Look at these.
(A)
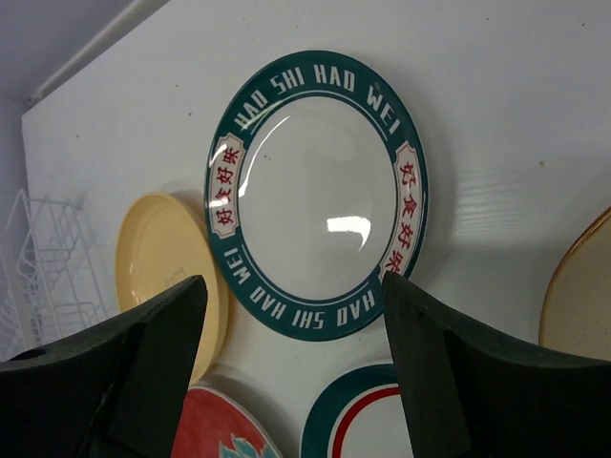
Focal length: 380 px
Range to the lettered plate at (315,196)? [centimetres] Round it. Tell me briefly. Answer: It's roughly 28 cm from the lens.
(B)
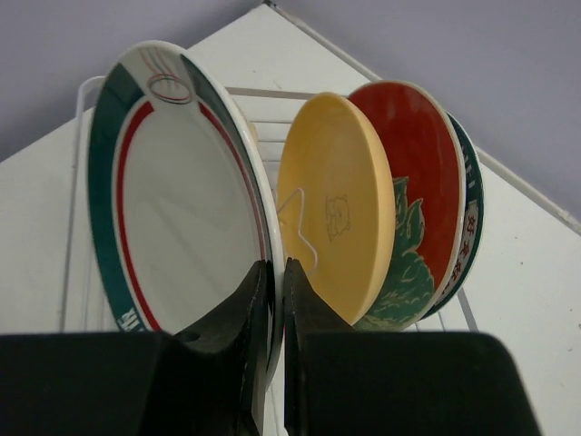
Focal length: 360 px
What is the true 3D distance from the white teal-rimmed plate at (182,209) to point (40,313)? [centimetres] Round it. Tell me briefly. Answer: approx 20 cm
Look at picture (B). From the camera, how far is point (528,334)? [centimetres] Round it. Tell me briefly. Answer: Around 43 cm.
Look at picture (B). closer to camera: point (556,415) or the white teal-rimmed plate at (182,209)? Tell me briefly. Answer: I'd say the white teal-rimmed plate at (182,209).
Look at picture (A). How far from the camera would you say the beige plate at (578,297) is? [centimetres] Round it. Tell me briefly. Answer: The beige plate at (578,297) sits about 16 cm away.
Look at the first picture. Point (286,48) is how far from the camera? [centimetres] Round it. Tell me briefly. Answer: It's 29 cm away.
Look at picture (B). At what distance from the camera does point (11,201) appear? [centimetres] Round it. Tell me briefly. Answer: Roughly 35 cm from the viewpoint.
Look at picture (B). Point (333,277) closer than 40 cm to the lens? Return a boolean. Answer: True
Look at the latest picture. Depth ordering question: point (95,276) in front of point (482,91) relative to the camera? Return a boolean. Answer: True
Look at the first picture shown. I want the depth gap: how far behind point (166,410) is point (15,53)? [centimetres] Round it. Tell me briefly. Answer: 46 cm, approximately.
